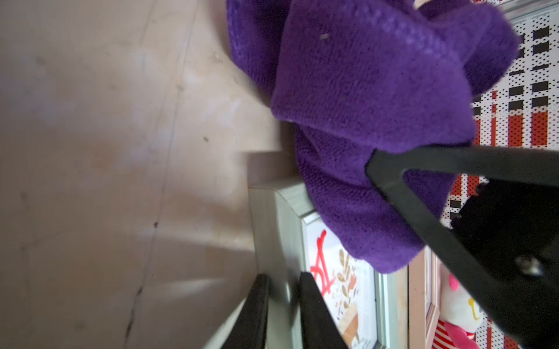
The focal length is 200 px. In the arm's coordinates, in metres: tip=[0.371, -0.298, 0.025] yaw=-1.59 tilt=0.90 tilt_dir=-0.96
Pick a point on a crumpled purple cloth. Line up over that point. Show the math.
Crumpled purple cloth: at (363, 90)
Going straight down, the gripper lands at: (281, 282)
Offset right in the image ≈ -0.003 m
Offset up in the image ≈ 0.075 m
Image right, in the arm's axes = (cos(yaw), sin(yaw)) = (cos(-1.59), sin(-1.59)) = (-0.019, -1.000)
Image up, in the arm's axes = (-sin(yaw), cos(yaw)) = (1.000, -0.019)
Move = offset right · image right + offset up · image up = -0.003 · (-0.019, -1.000) + 0.075 · (1.000, -0.019) = (0.075, 0.002) m
Target = tip + move = (0.371, -0.298) + (0.075, 0.002) = (0.446, -0.296) m
Length of the move = √(0.075² + 0.002²) = 0.075 m
Lined up to begin with (within 0.02 m)? 0.075 ≥ 0.02, so no
